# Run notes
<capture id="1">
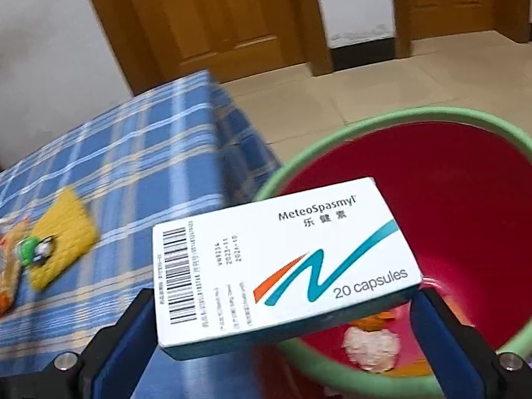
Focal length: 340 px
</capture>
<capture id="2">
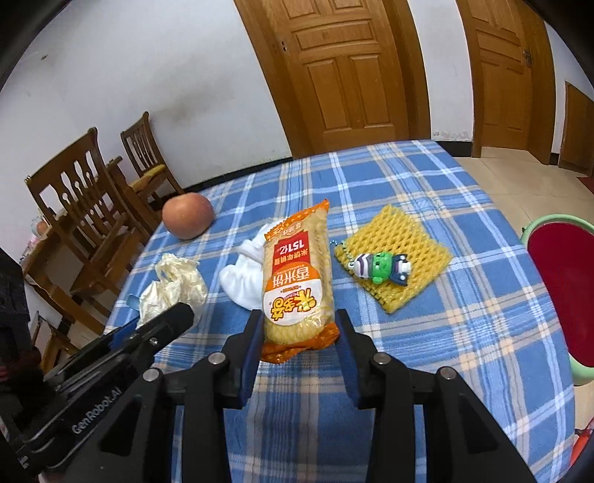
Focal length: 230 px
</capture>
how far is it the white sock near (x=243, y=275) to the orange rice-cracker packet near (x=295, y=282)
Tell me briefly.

My estimate is 7.6cm.

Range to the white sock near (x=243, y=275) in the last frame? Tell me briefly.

The camera is 18.3cm from the white sock near (x=243, y=275) in the last frame.

